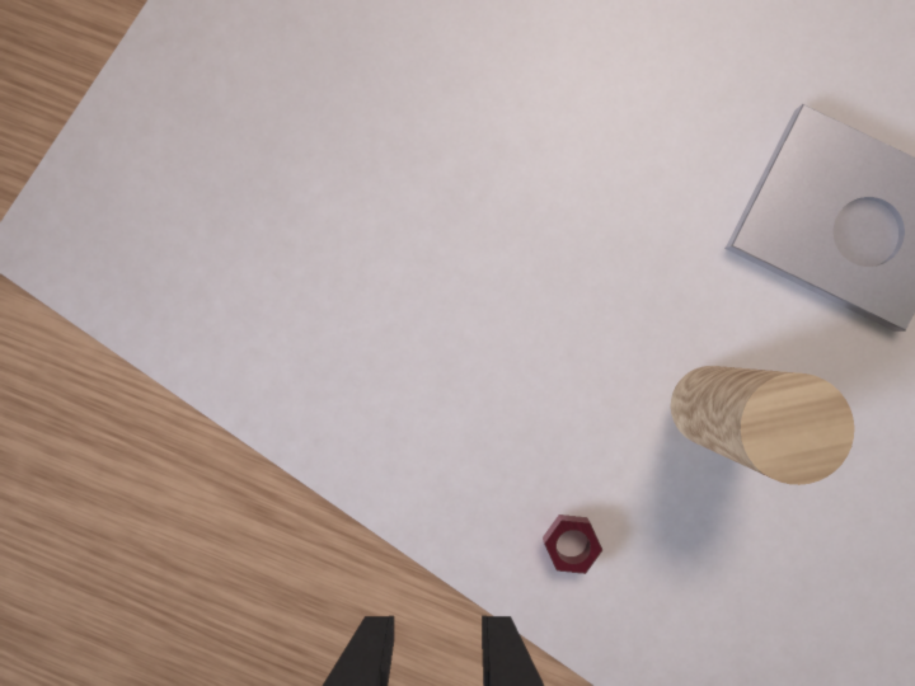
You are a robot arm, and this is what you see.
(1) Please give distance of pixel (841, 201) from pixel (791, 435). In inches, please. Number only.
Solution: 4.7
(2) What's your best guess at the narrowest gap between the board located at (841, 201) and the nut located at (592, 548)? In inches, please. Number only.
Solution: 4.6
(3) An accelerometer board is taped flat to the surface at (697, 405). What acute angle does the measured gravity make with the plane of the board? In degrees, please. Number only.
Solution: 0
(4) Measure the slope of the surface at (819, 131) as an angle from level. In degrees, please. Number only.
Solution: 0
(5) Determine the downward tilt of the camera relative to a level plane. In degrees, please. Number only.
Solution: 88
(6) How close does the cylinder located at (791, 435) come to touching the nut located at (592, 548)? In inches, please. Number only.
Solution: 1.9
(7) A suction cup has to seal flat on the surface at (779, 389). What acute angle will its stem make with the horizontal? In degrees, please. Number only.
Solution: 90
